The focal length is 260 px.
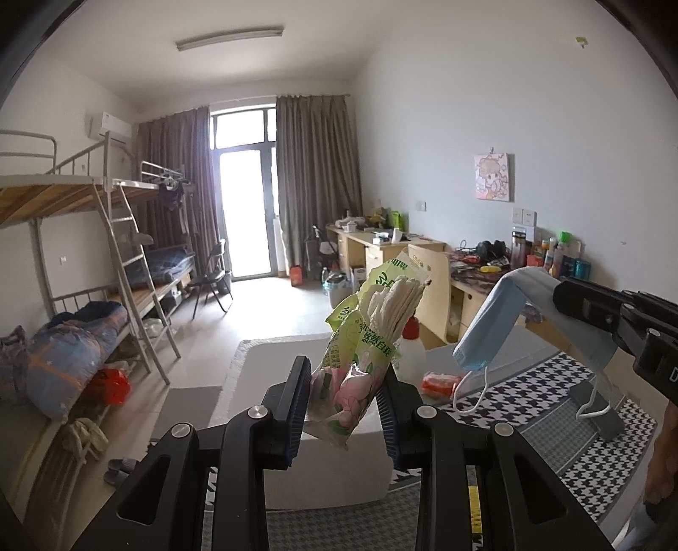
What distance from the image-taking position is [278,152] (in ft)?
10.288

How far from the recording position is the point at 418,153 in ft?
6.620

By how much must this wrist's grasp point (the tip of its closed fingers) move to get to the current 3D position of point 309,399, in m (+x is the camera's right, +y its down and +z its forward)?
(-0.012, 0.006, -0.033)

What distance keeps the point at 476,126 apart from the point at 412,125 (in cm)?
87.4

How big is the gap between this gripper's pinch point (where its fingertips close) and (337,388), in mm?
37

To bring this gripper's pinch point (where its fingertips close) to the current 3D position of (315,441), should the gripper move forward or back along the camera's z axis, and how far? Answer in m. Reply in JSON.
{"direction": "forward", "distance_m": 0.056}

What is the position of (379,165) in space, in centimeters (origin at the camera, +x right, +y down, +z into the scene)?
(46.1, -155.5, 282.3)

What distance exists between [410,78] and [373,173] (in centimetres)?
139.1

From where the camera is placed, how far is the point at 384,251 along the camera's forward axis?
181.0 cm

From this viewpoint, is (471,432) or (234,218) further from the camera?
(234,218)

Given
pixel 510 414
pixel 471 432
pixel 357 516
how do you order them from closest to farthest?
1. pixel 471 432
2. pixel 357 516
3. pixel 510 414

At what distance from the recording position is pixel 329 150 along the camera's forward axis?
329.8 cm

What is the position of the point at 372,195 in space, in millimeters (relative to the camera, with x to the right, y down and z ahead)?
(410, -1307, 3220)

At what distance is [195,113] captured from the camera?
258.3 cm

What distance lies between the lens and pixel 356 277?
261.3cm

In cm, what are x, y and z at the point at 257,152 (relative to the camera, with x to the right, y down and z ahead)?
(-120.3, -205.3, 321.0)

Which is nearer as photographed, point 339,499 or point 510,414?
point 339,499

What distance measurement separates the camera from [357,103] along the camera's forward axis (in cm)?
300.1

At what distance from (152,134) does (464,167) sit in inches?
156.59

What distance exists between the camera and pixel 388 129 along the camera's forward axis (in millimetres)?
2398

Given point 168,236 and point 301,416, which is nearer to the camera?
point 301,416

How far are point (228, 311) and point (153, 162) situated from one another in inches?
98.96

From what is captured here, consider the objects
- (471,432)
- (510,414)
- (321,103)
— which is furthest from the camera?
(321,103)

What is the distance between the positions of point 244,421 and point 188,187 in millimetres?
3573

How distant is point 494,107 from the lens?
3.495 feet

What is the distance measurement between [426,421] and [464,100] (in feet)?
6.598

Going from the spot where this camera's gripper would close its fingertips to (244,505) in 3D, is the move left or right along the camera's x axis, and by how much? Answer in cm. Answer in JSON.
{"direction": "left", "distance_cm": 2.1}
